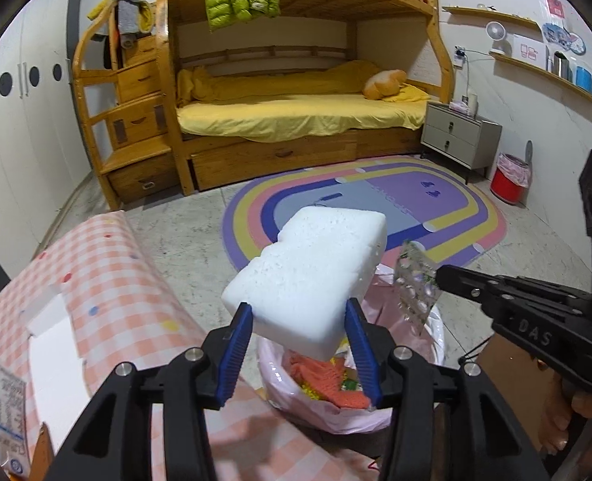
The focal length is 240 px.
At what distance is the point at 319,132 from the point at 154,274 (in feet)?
3.787

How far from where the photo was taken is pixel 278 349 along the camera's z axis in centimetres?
30.4

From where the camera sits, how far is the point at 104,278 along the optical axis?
191 millimetres

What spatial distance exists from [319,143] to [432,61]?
1390mm

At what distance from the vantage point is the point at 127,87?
1144 mm

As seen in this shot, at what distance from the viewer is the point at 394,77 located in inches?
59.07

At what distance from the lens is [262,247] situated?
842 mm

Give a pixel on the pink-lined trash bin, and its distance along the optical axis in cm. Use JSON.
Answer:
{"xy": [433, 338], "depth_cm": 29.2}

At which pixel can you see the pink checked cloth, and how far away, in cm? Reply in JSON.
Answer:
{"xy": [112, 282], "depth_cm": 19.0}

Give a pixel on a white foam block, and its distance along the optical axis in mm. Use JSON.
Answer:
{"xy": [310, 278], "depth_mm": 123}

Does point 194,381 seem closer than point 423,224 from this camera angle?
Yes

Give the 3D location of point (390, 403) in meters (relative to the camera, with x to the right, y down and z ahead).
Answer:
(0.028, 0.048, 0.057)

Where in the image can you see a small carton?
(4, 401)

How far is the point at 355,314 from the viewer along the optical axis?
3.89 inches

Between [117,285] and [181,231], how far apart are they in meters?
0.806

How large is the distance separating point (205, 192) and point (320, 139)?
0.669 meters

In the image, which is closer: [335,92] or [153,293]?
[153,293]

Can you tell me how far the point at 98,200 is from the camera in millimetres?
1244

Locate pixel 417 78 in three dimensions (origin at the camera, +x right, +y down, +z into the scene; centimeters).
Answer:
(105.7, -143.5, 159.7)

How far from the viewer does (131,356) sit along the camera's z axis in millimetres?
132

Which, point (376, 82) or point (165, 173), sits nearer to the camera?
point (165, 173)
